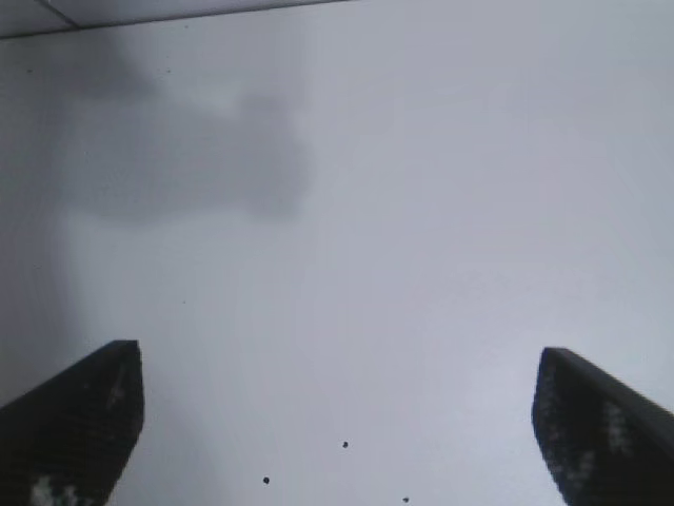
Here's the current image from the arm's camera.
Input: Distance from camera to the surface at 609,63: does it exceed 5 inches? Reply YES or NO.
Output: YES
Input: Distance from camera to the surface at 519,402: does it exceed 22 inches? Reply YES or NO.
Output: NO
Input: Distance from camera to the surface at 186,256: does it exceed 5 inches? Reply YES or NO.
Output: YES
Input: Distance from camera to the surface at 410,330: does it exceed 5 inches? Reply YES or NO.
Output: YES
